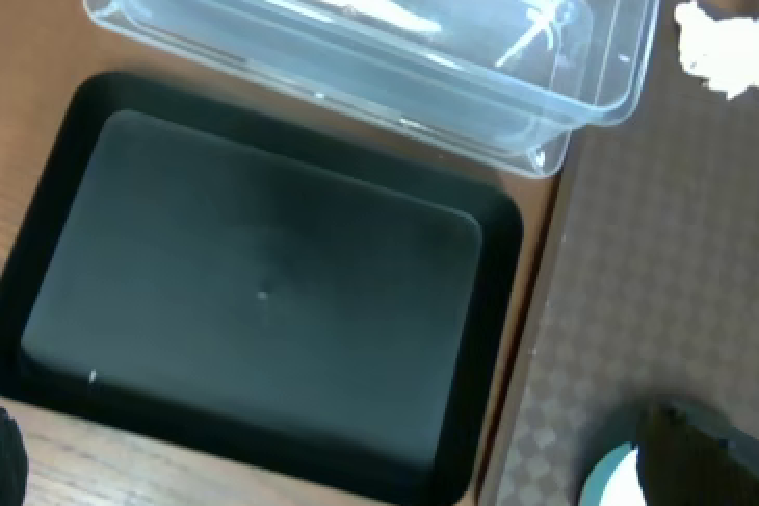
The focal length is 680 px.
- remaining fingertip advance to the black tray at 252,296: 263 mm
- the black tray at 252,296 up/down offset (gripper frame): down 155 mm
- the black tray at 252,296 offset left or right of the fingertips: left 43 mm
